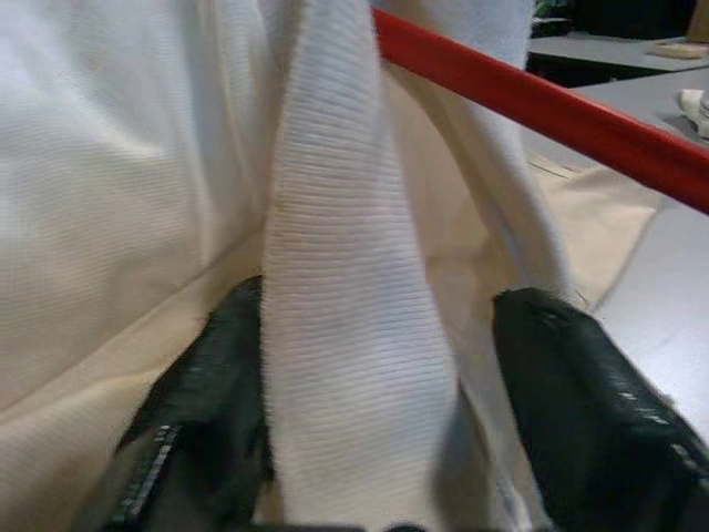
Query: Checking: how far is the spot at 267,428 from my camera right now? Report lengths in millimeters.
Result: 74 millimeters
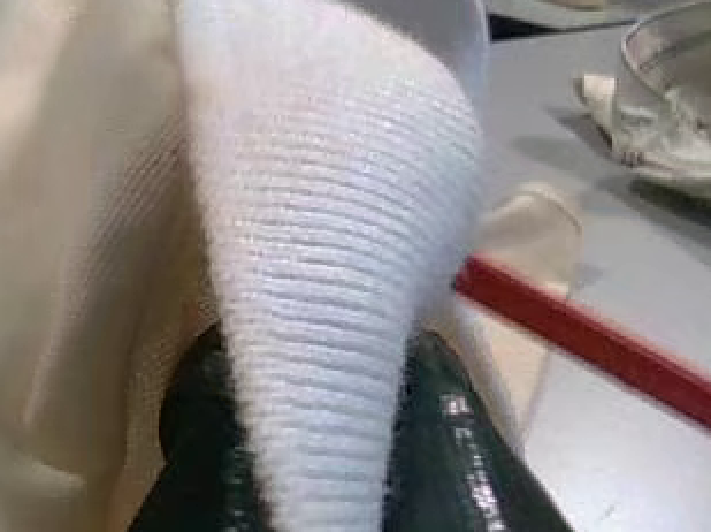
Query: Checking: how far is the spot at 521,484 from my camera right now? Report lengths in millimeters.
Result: 65 millimeters
